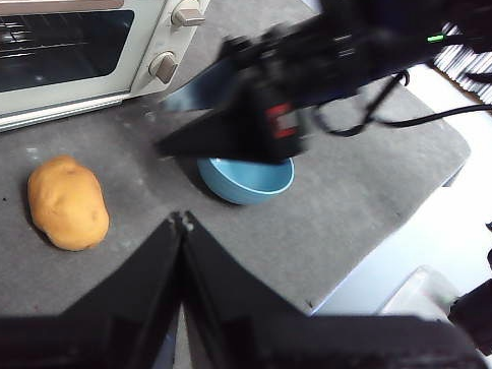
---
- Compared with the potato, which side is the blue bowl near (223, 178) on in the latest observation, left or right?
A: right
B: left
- A
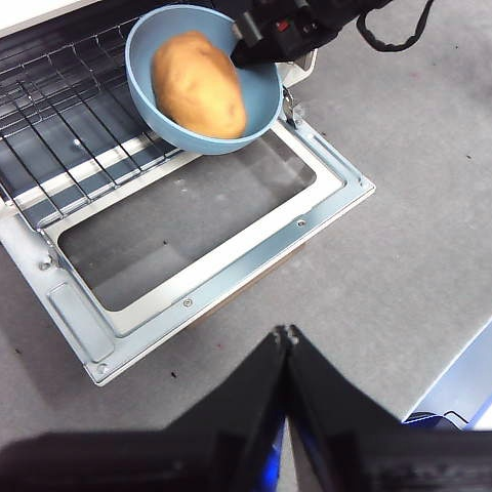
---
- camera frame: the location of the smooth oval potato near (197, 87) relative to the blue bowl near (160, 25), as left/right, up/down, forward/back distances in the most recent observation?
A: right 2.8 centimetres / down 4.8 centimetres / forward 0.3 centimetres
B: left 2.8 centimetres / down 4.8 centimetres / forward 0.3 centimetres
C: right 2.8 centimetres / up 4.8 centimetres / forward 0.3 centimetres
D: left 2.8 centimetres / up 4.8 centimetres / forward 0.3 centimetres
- A
